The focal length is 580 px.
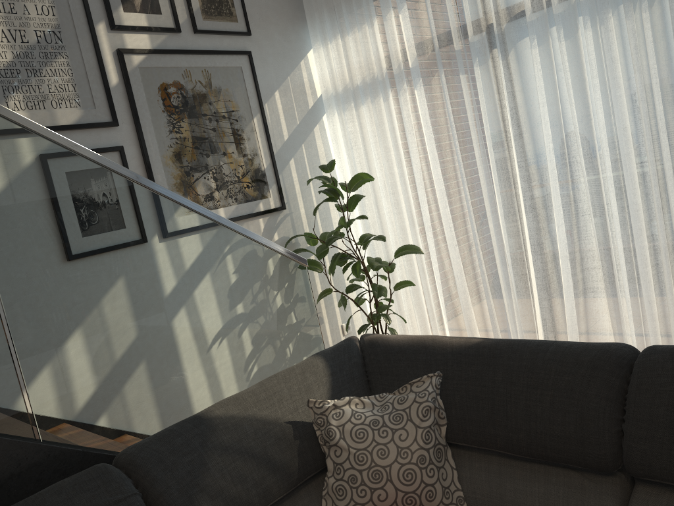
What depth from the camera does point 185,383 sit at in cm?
184

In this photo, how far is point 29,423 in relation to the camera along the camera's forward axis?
1516 mm

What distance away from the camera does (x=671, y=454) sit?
4.11 ft

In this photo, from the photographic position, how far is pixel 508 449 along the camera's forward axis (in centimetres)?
152

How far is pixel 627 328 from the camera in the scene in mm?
3014

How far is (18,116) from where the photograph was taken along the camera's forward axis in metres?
1.54

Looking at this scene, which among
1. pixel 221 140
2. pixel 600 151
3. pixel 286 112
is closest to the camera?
pixel 600 151

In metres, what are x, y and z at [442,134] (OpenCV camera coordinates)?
(0.62, -0.69, 3.41)

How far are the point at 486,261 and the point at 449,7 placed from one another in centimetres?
143

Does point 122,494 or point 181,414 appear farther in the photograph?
point 181,414

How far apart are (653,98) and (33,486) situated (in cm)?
275

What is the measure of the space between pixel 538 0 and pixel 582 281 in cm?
143

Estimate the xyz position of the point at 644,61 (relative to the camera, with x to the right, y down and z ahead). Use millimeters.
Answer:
(1393, -865, 2642)

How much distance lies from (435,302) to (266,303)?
1.91 meters

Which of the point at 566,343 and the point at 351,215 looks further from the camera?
the point at 351,215

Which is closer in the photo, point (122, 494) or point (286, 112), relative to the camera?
point (122, 494)

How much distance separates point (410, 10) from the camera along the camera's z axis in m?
3.29

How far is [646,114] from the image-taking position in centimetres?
260

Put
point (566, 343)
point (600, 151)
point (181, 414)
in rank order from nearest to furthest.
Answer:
point (566, 343) → point (181, 414) → point (600, 151)

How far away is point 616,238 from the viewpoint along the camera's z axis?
2851 millimetres

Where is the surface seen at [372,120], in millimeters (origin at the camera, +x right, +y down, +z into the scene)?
(221, -830, 3669)

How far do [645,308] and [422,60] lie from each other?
5.81 ft

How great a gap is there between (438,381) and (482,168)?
1.82 m
